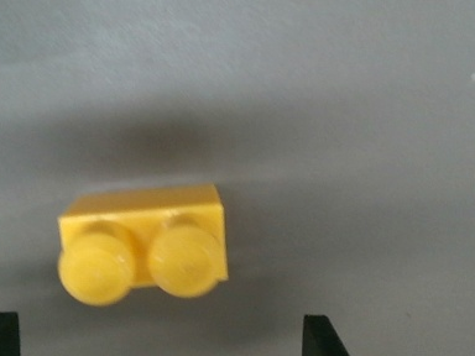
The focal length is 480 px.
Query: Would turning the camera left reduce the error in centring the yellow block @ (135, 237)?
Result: yes
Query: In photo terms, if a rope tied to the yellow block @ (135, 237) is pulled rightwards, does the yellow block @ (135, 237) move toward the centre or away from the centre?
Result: toward the centre
